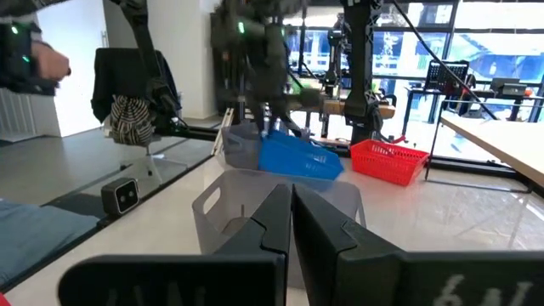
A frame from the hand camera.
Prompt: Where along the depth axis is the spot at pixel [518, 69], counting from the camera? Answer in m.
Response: About 2.837m.

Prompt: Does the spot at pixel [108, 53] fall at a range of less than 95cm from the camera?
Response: No.

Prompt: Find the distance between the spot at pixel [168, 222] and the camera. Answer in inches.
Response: Looks like 17.0in.

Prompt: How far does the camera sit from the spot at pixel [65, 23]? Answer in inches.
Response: It's about 110.0in away.

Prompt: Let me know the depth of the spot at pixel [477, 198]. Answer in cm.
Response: I'd say 55.2cm.

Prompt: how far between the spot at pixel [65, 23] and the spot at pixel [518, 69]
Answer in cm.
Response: The distance is about 464.1cm.

